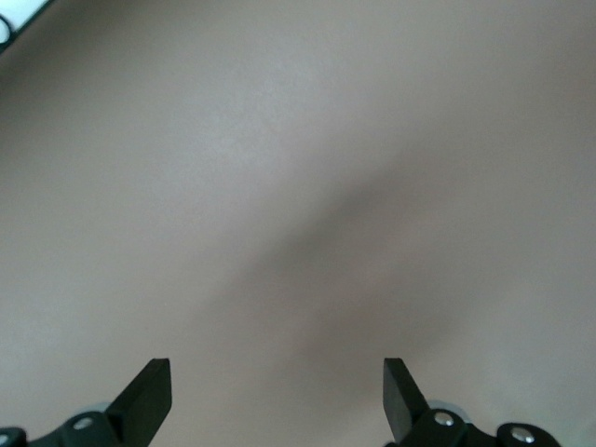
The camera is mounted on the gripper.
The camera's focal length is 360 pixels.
Q: What depth does the camera see the spot at pixel [138, 115] at?
a: 44.8cm
b: 73.6cm
c: 16.6cm
d: 27.3cm
A: a
Q: i need the depth for the spot at pixel [99, 237]
a: 33.2cm
b: 15.9cm
c: 22.9cm
d: 48.1cm
A: d
Q: Check whether the distance from the camera to the spot at pixel [322, 343] is below 100cm.
a: No
b: Yes
A: b
